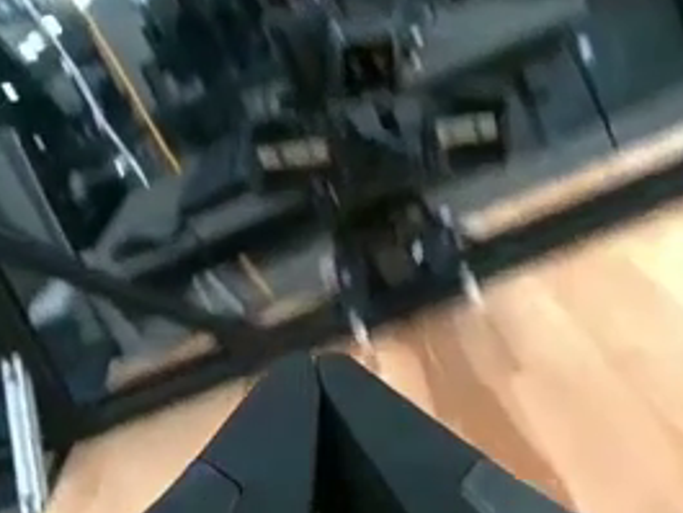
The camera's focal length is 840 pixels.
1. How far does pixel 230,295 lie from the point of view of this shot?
Somewhere near 110.3 centimetres.
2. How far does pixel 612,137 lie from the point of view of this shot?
Somewhere near 363.9 centimetres.
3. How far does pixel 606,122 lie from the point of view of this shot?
Somewhere near 363.8 centimetres.
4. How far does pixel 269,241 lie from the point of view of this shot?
Somewhere near 115.5 centimetres.
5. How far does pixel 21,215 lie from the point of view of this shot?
Somewhere near 202.2 centimetres.
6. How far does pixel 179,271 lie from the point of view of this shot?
Somewhere near 114.2 centimetres.
